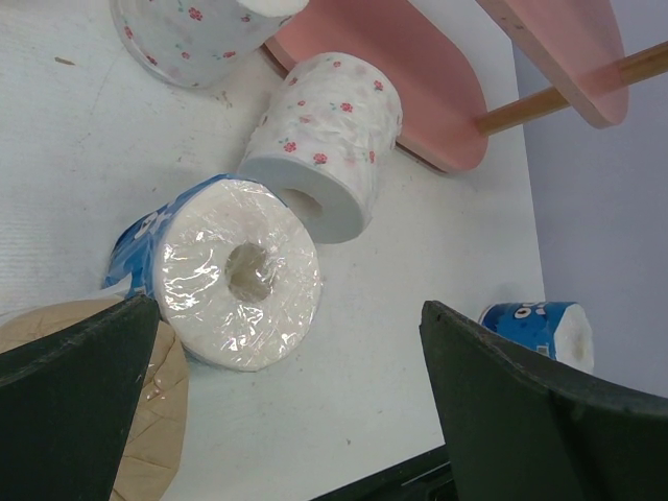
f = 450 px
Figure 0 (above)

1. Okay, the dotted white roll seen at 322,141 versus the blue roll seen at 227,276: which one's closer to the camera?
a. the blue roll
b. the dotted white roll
a. the blue roll
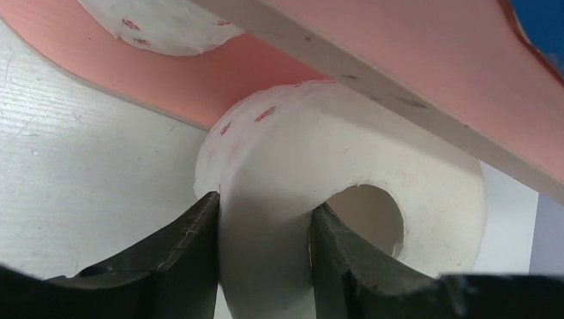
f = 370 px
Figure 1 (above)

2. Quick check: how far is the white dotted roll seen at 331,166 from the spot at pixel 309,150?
0.9 cm
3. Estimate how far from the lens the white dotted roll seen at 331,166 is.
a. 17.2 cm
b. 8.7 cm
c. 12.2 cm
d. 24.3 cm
c. 12.2 cm
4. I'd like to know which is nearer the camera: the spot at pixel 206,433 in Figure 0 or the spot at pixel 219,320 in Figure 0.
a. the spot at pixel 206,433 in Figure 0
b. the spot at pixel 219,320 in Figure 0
b. the spot at pixel 219,320 in Figure 0
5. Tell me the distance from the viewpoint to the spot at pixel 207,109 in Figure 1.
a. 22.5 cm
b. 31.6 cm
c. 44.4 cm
a. 22.5 cm
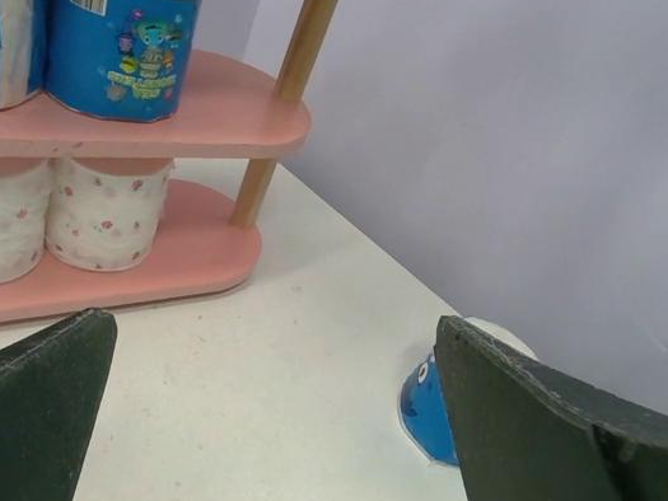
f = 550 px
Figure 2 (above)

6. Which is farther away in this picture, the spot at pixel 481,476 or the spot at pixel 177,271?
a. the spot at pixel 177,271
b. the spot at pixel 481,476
a. the spot at pixel 177,271
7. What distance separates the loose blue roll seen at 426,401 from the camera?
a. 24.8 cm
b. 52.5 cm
b. 52.5 cm
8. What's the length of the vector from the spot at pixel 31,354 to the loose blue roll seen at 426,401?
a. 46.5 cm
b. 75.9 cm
a. 46.5 cm
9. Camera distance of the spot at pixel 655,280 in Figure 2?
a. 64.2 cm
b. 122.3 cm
a. 64.2 cm
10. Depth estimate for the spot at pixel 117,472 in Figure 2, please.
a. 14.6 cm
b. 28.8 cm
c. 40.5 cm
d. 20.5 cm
c. 40.5 cm
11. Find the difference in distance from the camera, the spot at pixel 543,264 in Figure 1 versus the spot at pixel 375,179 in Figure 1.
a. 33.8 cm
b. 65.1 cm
a. 33.8 cm
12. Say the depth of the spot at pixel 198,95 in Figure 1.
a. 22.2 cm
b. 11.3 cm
a. 22.2 cm
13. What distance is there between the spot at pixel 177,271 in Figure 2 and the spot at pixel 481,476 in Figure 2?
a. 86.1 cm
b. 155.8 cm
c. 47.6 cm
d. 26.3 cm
c. 47.6 cm
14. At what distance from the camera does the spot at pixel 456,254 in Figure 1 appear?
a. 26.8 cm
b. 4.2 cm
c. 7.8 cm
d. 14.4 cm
d. 14.4 cm
